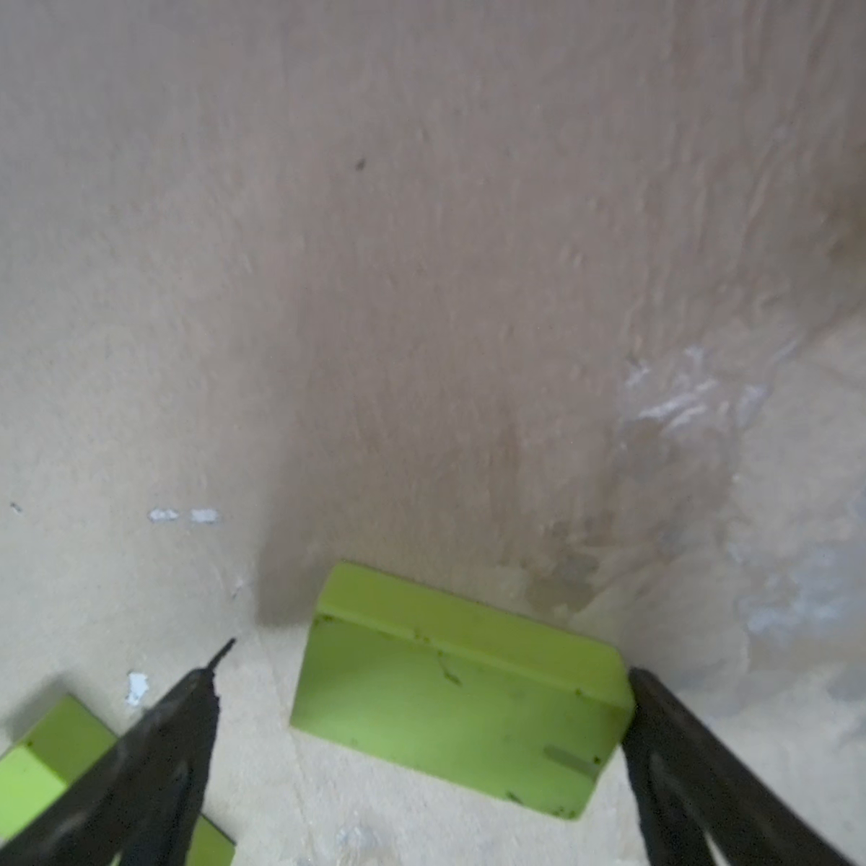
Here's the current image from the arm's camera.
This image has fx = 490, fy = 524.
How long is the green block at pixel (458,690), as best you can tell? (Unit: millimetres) Looks like 58 millimetres.
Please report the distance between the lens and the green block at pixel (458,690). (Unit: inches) Its depth is about 3.5 inches.
